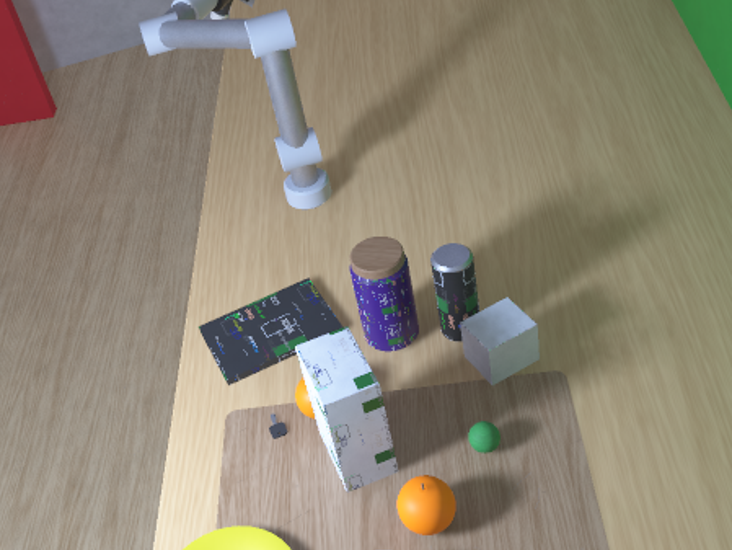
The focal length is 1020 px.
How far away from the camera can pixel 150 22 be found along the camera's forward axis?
157.0 centimetres

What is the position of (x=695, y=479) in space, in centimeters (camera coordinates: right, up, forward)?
(36.3, -22.5, 115.4)

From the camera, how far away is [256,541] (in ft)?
3.812

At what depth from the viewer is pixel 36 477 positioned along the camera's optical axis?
2.334 metres

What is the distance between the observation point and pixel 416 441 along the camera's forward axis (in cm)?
124.7

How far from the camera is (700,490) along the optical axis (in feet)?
3.750

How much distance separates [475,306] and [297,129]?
408 millimetres

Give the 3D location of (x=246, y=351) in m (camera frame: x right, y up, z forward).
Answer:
(-0.162, -0.104, 1.386)

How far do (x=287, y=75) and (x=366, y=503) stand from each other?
626mm

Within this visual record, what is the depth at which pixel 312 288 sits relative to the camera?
146.0 cm

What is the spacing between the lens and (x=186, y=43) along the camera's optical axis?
5.036 ft

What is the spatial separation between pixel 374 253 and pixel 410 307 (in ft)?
0.298

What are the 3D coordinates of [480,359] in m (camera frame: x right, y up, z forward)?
(0.142, -0.106, 1.289)

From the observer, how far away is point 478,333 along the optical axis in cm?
127.2

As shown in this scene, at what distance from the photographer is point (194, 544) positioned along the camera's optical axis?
1.167 m
